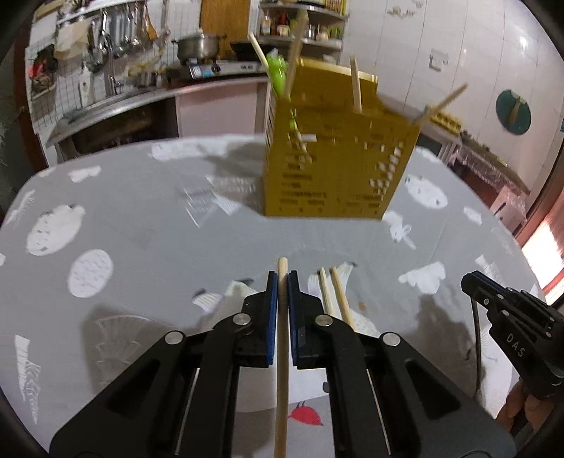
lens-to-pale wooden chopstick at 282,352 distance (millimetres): 98
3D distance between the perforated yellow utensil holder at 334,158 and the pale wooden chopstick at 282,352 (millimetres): 171
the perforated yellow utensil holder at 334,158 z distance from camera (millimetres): 198
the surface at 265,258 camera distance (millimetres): 202
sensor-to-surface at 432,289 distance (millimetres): 193
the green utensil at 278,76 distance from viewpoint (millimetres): 188
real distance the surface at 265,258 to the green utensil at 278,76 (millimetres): 186
